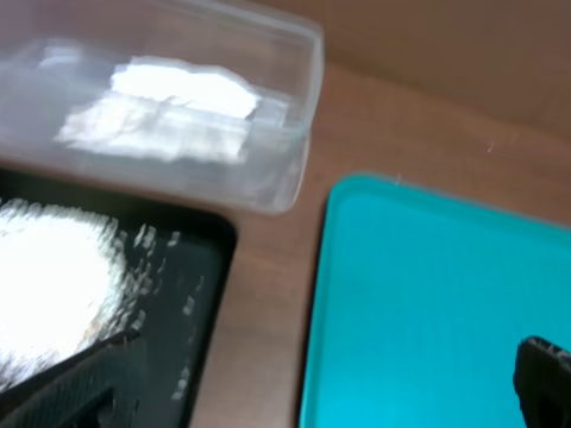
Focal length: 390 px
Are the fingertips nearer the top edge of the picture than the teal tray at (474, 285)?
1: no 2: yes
1: no
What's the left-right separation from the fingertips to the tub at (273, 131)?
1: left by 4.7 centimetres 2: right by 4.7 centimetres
1: left by 4.7 centimetres
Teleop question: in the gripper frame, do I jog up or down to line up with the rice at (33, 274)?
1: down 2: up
1: down
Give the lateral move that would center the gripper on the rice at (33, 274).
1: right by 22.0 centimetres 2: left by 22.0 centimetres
2: left by 22.0 centimetres
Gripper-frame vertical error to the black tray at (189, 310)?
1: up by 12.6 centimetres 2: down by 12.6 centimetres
2: down by 12.6 centimetres
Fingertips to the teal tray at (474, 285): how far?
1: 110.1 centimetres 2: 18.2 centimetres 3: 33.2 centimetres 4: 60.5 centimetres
3: 33.2 centimetres
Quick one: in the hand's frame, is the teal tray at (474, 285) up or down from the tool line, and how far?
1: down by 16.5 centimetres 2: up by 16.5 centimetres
1: down by 16.5 centimetres
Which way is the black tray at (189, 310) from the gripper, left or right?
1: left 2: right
1: left
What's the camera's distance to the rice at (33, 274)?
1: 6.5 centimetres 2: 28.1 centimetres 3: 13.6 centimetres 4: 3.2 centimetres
2: 28.1 centimetres
